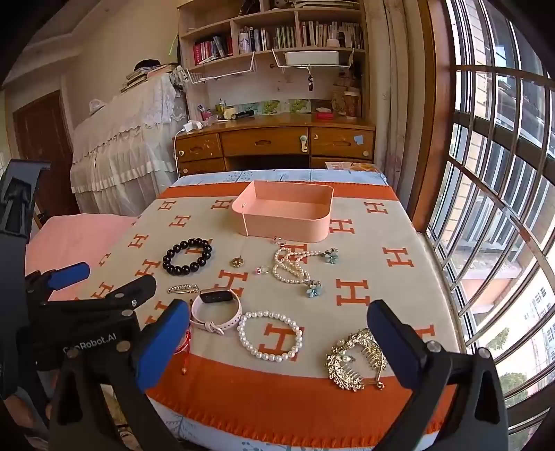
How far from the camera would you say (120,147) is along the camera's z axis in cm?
110.8

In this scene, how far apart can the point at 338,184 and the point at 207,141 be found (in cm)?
90.5

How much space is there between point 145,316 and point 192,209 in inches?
11.56

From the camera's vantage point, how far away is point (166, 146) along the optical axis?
1.180m

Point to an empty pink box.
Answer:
[287,216]

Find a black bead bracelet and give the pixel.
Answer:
(187, 256)

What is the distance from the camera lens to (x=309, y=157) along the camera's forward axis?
105.3cm

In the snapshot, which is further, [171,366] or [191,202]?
[191,202]

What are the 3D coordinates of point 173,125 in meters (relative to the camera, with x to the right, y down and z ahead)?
(-0.714, -0.782, 1.175)

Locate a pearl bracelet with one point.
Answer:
(270,335)

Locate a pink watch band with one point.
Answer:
(217, 310)

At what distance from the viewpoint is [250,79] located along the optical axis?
4.042 ft

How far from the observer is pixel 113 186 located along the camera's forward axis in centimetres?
126.4

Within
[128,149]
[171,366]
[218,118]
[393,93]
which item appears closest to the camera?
[171,366]

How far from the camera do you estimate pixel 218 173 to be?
64.5 centimetres

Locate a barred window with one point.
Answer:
(492, 207)

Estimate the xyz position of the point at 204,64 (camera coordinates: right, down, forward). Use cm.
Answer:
(-48.1, -113.9, 97.1)

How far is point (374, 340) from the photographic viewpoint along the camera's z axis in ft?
0.681

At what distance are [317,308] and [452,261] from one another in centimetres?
72.5

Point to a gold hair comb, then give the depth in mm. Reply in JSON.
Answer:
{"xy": [357, 361], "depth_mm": 193}

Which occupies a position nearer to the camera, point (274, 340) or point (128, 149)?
point (274, 340)

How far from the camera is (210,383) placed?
0.613 ft

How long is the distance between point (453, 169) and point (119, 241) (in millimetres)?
1176
